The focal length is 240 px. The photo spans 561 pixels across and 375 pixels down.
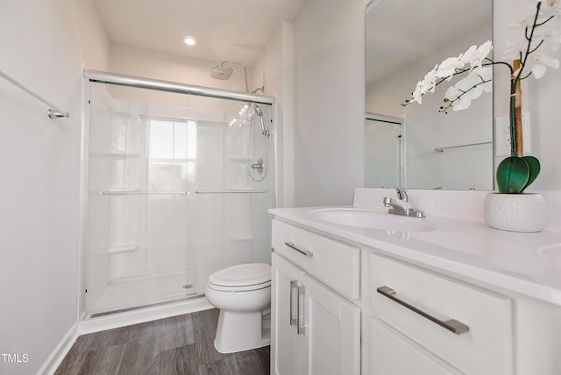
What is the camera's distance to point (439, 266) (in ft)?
1.34

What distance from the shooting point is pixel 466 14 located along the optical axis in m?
0.92

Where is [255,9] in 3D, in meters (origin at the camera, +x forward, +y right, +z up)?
(1.97, -0.21, 1.46)

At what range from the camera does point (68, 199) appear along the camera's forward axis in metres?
1.48

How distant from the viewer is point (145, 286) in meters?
2.06

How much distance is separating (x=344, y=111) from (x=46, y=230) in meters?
1.75

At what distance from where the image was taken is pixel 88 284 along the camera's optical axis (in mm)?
1695

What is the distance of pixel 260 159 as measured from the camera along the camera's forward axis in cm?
234

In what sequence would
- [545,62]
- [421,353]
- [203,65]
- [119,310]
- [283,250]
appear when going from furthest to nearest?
[203,65] > [119,310] > [283,250] > [545,62] > [421,353]

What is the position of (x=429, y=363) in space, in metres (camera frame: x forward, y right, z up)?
(0.43, 0.27, -0.32)

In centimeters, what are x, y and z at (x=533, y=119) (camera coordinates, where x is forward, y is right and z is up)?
(73, 77, 20)

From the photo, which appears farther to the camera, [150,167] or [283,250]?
[150,167]

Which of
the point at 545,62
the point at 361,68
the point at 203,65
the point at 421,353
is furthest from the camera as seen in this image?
the point at 203,65

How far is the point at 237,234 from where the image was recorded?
2297 mm

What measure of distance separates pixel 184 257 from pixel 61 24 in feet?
6.17

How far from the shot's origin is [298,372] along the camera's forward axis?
877 mm

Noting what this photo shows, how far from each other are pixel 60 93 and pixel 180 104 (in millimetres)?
943

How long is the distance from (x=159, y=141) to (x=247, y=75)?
1.44 m

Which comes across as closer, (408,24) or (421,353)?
(421,353)

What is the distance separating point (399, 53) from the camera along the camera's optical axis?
3.95 feet

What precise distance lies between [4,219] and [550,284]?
1.51 m

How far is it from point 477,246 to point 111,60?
10.9 ft

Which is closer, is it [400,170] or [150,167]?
[400,170]
